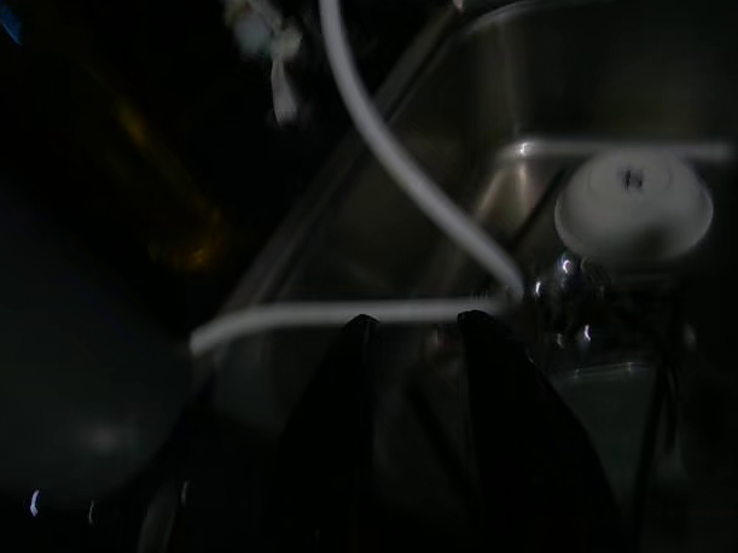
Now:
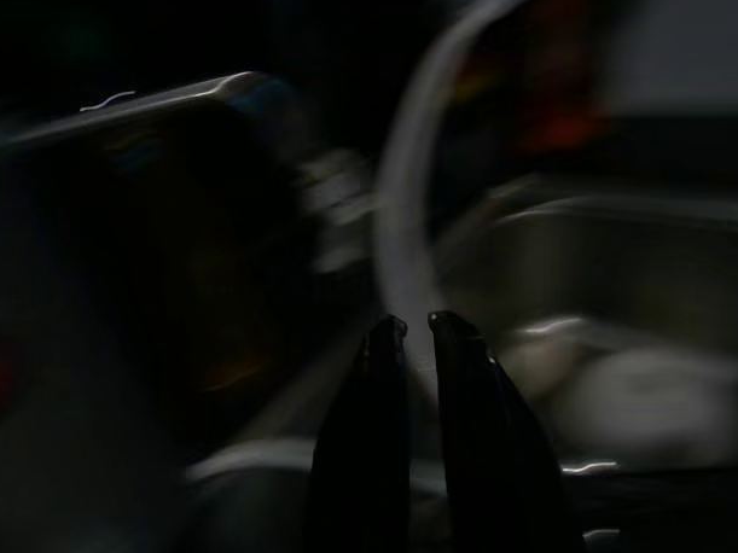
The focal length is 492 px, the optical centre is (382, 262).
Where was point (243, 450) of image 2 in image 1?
[234, 318]
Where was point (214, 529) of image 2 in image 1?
[224, 393]
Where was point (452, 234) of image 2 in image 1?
[405, 63]
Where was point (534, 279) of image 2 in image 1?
[501, 99]
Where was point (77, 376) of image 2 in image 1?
[9, 255]
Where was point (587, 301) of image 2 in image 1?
[559, 111]
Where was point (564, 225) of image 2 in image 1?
[524, 29]
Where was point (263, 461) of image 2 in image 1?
[258, 324]
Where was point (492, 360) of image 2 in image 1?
on the gripper
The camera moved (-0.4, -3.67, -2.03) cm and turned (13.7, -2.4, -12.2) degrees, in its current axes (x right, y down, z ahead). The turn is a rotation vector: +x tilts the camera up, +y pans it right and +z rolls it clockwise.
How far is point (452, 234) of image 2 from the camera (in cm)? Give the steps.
In image 1: (405, 63)
Lens distortion: small
Corrected for the turn = (405, 63) rotated by (-13.7, 2.4, 12.2) degrees = (451, 199)
Disparity in y = 199 - 234 = -35 px
Pixels from centre = 199 - 262 = -63 px
Depth = (focal length * move down - pixels from centre * move ahead) / disparity = (492 * (-3.67) - (-63) * (-2.03)) / (-35) = (-1805.64 - 127.89) / (-35) = -1933.53 / (-35) = 55.2 cm
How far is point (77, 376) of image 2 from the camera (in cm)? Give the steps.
In image 1: (9, 255)
Lens distortion: small
Corrected for the turn = (9, 255) rotated by (-13.7, 2.4, 12.2) degrees = (36, 296)
Disparity in y = 296 - 376 = -80 px
Pixels from centre = 296 - 262 = 34 px
Depth = (focal length * move down - pixels from centre * move ahead) / disparity = (492 * (-3.67) - 34 * (-2.03)) / (-80) = (-1805.64 - (-69.02)) / (-80) = -1736.62 / (-80) = 21.7 cm
